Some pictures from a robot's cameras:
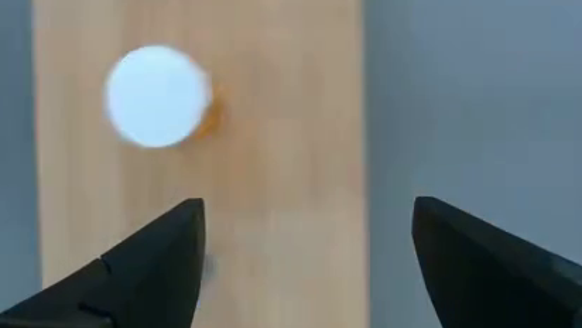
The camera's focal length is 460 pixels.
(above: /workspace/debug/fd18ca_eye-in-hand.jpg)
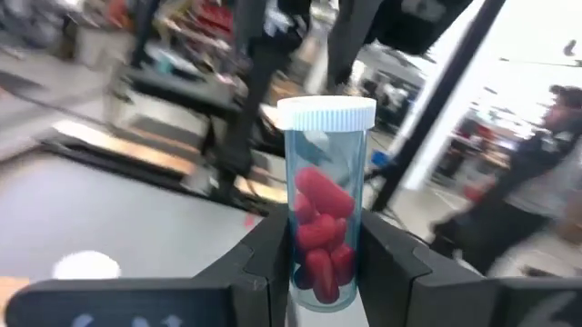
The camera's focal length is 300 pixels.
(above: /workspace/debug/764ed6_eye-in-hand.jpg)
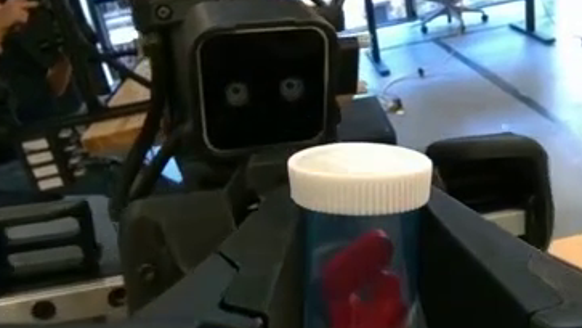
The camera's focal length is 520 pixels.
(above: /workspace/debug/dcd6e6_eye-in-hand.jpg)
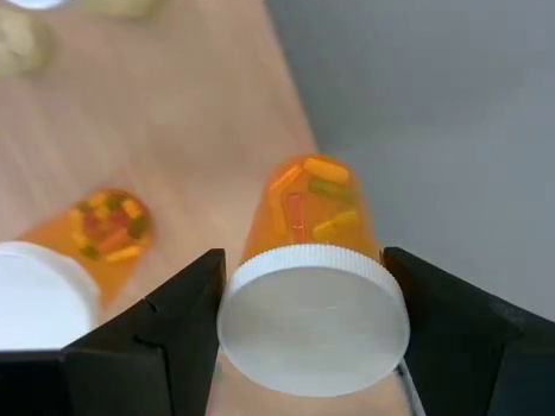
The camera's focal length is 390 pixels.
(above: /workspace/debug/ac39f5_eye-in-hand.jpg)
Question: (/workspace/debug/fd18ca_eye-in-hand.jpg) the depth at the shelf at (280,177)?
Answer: approximately 267 mm

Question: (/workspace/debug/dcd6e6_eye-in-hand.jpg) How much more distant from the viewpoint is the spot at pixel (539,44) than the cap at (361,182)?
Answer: approximately 4222 mm

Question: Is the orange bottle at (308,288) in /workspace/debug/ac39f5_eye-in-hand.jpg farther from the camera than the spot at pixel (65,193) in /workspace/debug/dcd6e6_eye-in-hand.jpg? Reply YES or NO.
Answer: NO

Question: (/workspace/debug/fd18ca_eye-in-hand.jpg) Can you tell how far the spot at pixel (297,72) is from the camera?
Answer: approximately 263 mm

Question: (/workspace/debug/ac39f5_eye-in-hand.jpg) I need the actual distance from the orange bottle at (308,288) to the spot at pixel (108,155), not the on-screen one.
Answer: approximately 125 mm

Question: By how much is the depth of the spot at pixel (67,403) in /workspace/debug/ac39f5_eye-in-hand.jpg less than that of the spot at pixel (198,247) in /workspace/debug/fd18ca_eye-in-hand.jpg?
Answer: 62 mm

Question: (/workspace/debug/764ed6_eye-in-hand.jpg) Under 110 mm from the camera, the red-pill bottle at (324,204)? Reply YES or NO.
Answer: YES

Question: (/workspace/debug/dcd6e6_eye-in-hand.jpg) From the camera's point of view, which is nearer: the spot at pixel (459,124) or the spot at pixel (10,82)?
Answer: the spot at pixel (10,82)

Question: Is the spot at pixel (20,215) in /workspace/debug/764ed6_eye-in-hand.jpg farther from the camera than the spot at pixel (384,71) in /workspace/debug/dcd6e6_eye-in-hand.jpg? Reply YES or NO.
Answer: NO

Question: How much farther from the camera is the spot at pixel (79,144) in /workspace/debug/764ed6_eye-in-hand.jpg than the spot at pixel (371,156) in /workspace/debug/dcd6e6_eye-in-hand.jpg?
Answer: 514 mm

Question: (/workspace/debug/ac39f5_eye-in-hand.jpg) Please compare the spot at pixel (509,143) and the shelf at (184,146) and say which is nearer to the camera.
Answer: the shelf at (184,146)

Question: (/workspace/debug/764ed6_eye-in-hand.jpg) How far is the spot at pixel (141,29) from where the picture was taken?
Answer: approximately 852 mm

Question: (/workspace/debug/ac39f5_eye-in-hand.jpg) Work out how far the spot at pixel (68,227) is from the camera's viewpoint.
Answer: approximately 167 mm

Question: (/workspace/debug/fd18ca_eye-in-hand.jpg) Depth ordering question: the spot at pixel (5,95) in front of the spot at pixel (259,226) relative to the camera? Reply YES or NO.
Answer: NO

